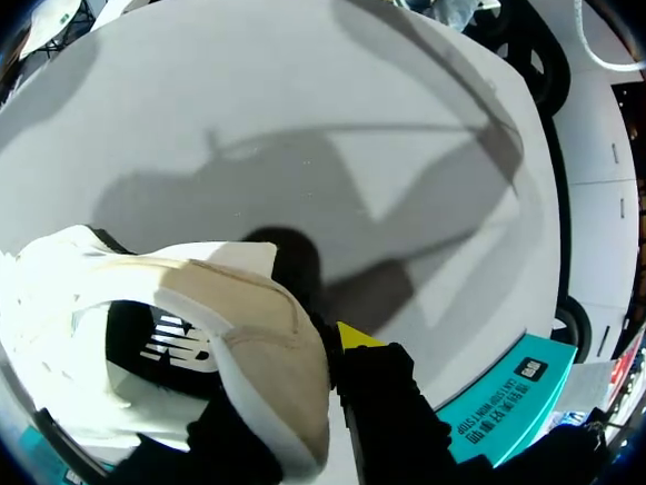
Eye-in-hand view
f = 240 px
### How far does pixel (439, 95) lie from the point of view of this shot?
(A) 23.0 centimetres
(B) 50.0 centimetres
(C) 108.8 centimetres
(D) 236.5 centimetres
(A)

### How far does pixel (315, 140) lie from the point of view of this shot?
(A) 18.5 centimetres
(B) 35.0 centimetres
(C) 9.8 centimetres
(A)

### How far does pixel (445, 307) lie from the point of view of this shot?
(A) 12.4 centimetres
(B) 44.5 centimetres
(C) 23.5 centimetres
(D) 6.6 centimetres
(C)

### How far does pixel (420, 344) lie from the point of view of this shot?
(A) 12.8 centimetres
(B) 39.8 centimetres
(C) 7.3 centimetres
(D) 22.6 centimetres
(D)

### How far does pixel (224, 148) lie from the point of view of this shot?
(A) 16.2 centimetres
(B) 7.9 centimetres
(A)

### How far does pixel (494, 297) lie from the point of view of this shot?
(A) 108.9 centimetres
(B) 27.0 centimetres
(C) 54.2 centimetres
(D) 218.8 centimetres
(B)

